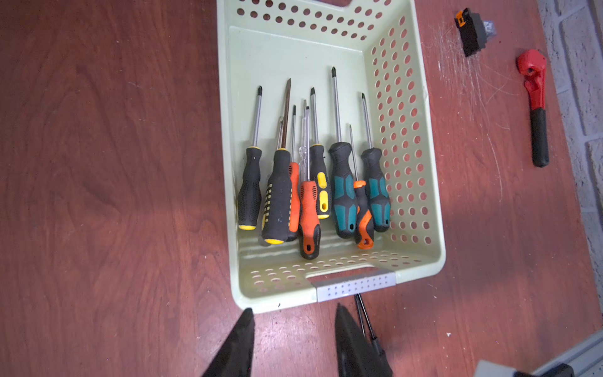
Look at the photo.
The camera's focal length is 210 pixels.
1. Relative to the gripper's current aim, how far over and up or down is the pale green perforated bin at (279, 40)? Roughly is fine.
Left: 2 centimetres; up: 13 centimetres
2. remaining fingertip advance to the pale green perforated bin? Roughly is fine.
27 centimetres
3. How far forward along the gripper's pointing direction does the orange-and-black screwdriver at (365, 226) sit relative to the gripper's fingertips? Roughly is fine.
15 centimetres
4. Should you shift left or right to be lined up with the orange-and-black screwdriver at (365, 226)?
Right
